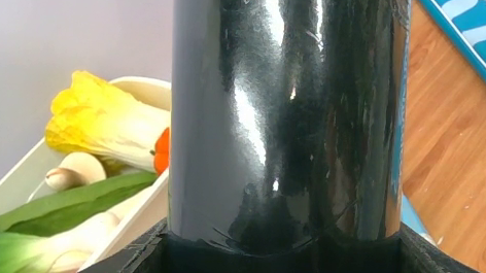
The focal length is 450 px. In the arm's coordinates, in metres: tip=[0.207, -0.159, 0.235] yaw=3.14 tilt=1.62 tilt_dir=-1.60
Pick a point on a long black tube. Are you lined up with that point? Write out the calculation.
Long black tube: at (292, 28)
Where the gripper would land if lowered vertically: (283, 228)
Gap right in the picture ≈ 0.034 m
Gap up in the picture ≈ 0.000 m
Picture right, in the arm's axes = (cos(yaw), sin(yaw)) = (cos(3.14), sin(3.14)) = (-1.000, 0.002)
Picture up, in the arm's axes = (-sin(yaw), cos(yaw)) = (-0.002, -1.000)
Move = gap right × picture right + gap up × picture up = 0.034 × (-1.000, 0.002) + 0.000 × (-0.002, -1.000) = (-0.034, 0.000) m
Target = tip + move = (0.207, -0.159) + (-0.034, 0.000) = (0.173, -0.159) m
Distance to move = √((-0.034)² + 0.000²) = 0.034 m
Lined up (within 0.02 m)? 0.034 ≥ 0.02, so no
